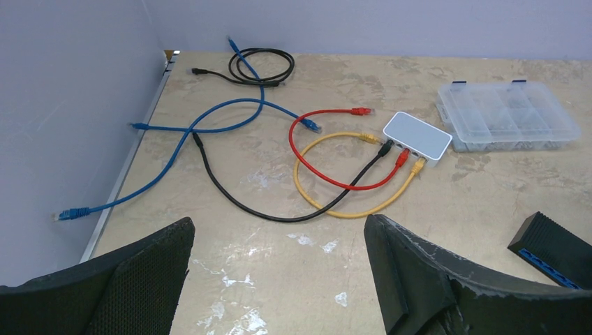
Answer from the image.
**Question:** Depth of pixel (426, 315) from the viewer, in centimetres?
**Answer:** The depth is 8.0 centimetres.

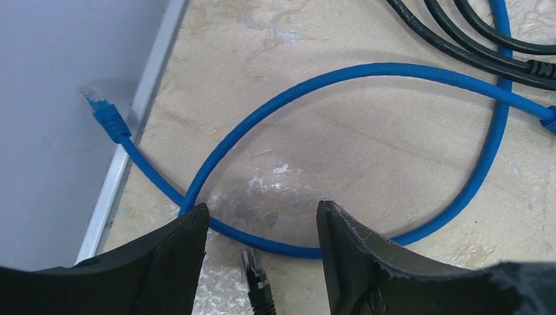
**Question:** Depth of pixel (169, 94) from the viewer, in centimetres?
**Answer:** The depth is 17.0 centimetres.

